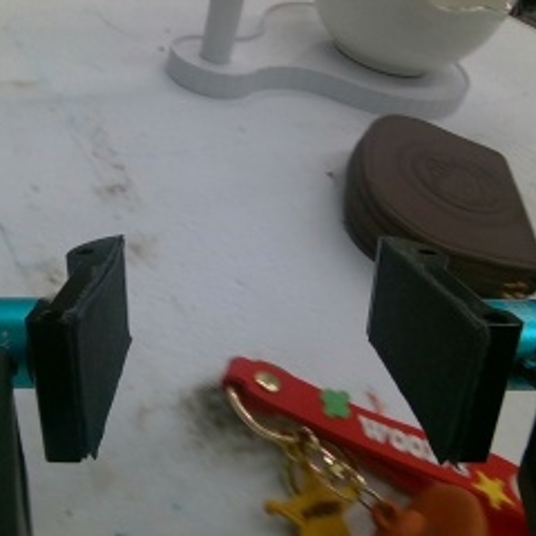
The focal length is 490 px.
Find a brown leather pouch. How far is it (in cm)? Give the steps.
Pixel: (438, 202)
Edge pixels: (347, 172), (535, 236)
Span in pixels = √((535 − 347)² + (236 − 172)²) = 199 px
Real span ≈ 8.8 cm
Distance from the camera = focal length × real span / span in pixels = 490 × 8.8 / 199 = 21.7 cm
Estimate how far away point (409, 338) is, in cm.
9.3
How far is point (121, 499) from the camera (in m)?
0.131
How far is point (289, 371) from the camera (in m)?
0.171
